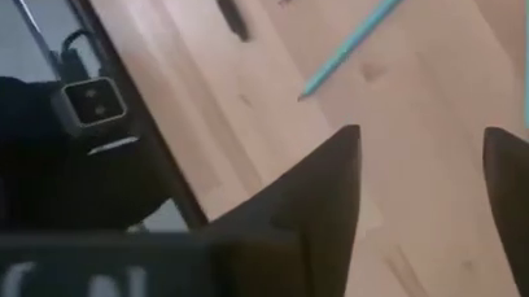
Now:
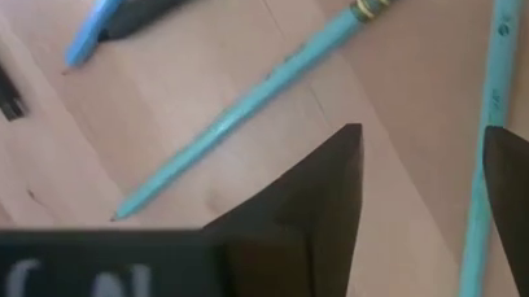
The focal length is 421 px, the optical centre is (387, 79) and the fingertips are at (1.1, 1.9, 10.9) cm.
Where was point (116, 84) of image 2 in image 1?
[309, 5]
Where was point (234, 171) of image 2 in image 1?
[380, 48]
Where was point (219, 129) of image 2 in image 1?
[373, 20]
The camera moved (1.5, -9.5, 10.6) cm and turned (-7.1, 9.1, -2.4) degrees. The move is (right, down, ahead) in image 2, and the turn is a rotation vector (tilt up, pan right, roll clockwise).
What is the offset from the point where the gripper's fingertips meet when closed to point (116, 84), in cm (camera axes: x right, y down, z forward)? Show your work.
Match in image 1: (309, 5)
Lens distortion: small
Corrected for the turn = (309, 5) rotated by (7.1, -9.1, 2.4) degrees = (238, -60)
Shift in y = -60 - 84 = -144 px
Pixels from centre = -60 - 79 = -139 px
Depth = (focal length · move down - pixels from centre · move ahead) / shift = (421 · (-9.5) - (-139) · 10.6) / (-144) = (-3999.5 - (-1473.4)) / (-144) = -2526.1 / (-144) = 17.5 cm
Right of the camera ≈ -11.4 cm
Down from the camera ≈ 0.2 cm
Offset = (right, down, depth) - fingertips = (-11.4, 0.2, 17.5) - (1.1, 1.9, 10.9) = (-12.5, -1.7, 6.6) cm
Between the fingers? no
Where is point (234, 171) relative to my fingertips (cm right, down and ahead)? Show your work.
Match in image 1: (380, 48)
Lens distortion: small
Corrected for the turn = (380, 48) rotated by (7.1, -9.1, 2.4) degrees = (314, -8)
Shift in y = -8 - 171 = -179 px
Pixels from centre = -8 - 79 = -87 px
Depth = (focal length · move down - pixels from centre · move ahead) / shift = (421 · (-9.5) - (-87) · 10.6) / (-179) = (-3999.5 - (-922.2)) / (-179) = -3077.3 / (-179) = 17.2 cm
Right of the camera = (x - centre x) · depth / focal length = (234 - 387) · 17.2 / 421 = -6.3 cm
Down from the camera = (y - centre y) · depth / focal length = (171 - 79) · 17.2 / 421 = 3.8 cm
Offset = (right, down, depth) - fingertips = (-6.3, 3.8, 17.2) - (1.1, 1.9, 10.9) = (-7.4, 1.9, 6.3) cm
Between the fingers? no
